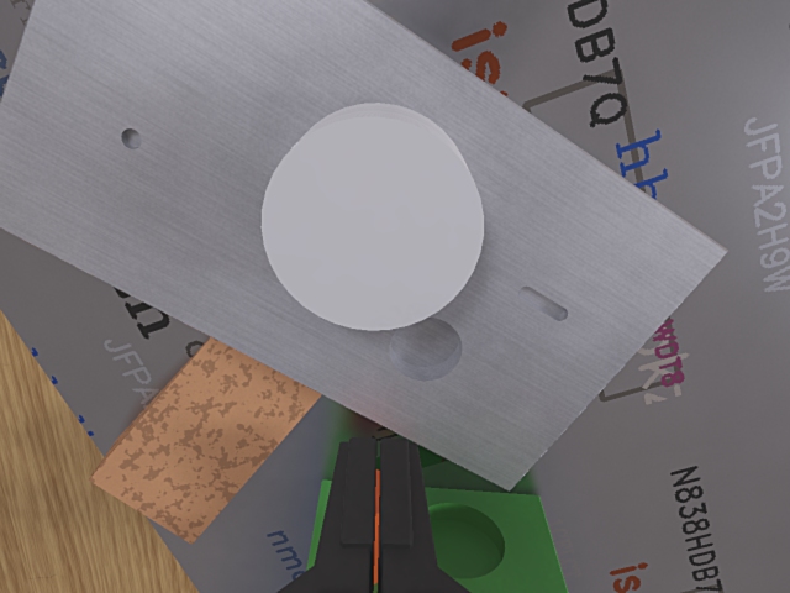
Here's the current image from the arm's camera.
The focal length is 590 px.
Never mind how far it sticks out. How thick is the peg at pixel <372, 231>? 5 cm
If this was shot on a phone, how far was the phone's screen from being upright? 66°
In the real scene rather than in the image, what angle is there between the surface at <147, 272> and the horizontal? 0°
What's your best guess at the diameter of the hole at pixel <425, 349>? 2 cm
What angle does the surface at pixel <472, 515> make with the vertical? 64°
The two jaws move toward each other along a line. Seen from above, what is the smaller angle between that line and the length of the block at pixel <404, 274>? 30°
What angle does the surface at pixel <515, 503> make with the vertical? 0°
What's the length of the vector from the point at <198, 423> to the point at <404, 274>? 10 cm
